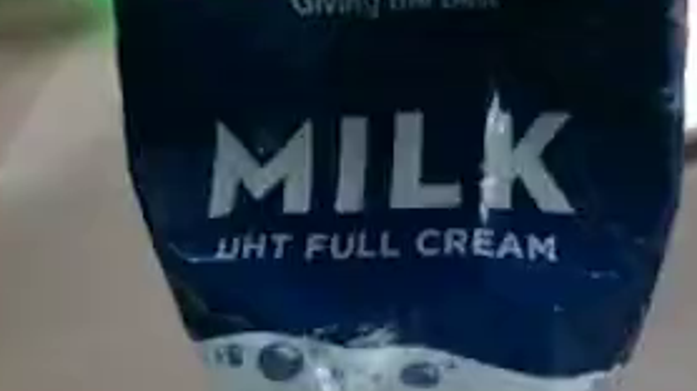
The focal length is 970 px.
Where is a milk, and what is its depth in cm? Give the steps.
Location: (409, 96)
Endpoints: (147, 227), (682, 160)
Apparent size = √((682 - 147)² + (227 - 160)²) = 539 px
Actual size ≈ 5.6 cm
Distance from the camera = focal length · actual size / apparent size = 970 · 5.6 / 539 = 10.1 cm
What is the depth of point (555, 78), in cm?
9.7
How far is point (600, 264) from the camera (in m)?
0.101
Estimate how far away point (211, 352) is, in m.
0.100
